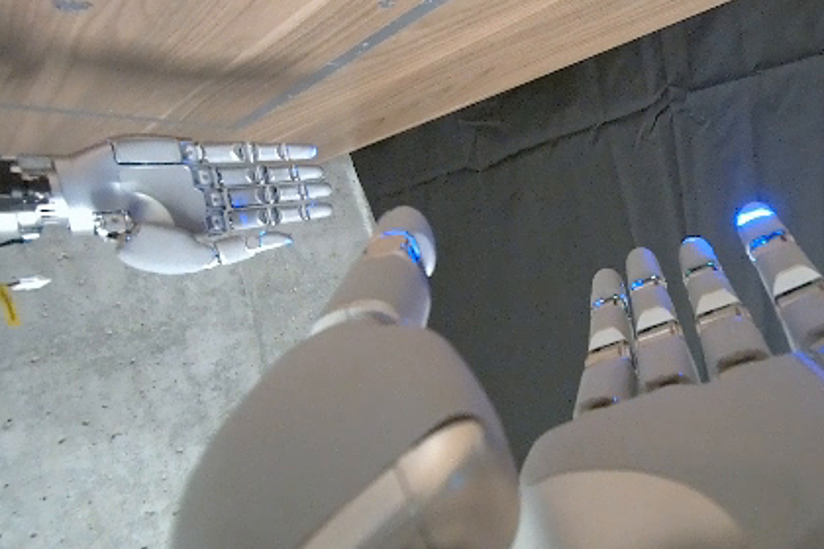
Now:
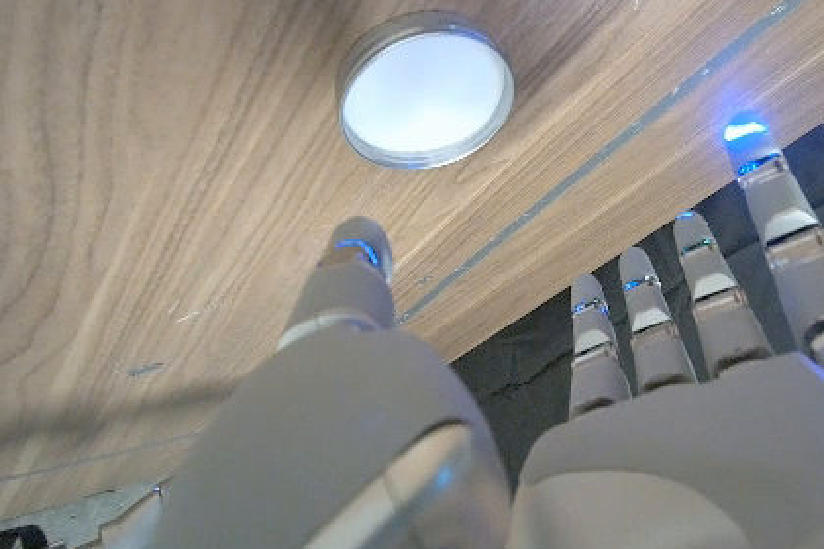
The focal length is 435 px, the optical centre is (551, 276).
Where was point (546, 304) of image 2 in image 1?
[514, 90]
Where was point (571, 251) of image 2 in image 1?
[547, 29]
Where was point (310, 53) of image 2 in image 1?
out of view
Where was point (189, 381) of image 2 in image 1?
[125, 43]
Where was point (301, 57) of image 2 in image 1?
out of view
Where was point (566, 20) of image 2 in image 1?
out of view
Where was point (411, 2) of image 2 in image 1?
out of view
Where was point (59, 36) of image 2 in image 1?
out of view
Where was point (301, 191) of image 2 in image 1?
out of view
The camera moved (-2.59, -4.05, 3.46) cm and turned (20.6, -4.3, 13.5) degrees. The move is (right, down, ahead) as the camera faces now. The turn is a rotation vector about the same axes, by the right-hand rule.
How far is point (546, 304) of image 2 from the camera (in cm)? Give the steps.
In image 1: (514, 90)
Lens distortion: small, but non-square pixels can throw off triangulation
Estimated depth ≈ 78.9 cm
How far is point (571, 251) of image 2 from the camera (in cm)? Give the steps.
In image 1: (547, 29)
Lens distortion: small, but non-square pixels can throw off triangulation
Estimated depth ≈ 51.5 cm
